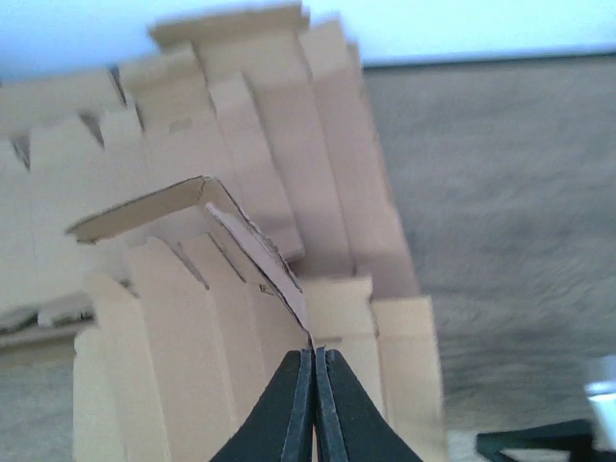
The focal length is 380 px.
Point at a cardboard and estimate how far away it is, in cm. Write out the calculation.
Location: (379, 250)
Opposite edges: (333, 169), (381, 156)
Span in the image = sqrt((381 - 333)^2 + (169 - 156)^2) = 50 px
Physical span ≈ 5.7 cm
Distance = focal length * physical span / span in the image = 380 * 5.7 / 50 = 43.3 cm
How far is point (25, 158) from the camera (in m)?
0.43
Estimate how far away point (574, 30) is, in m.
0.50
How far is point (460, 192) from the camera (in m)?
0.44
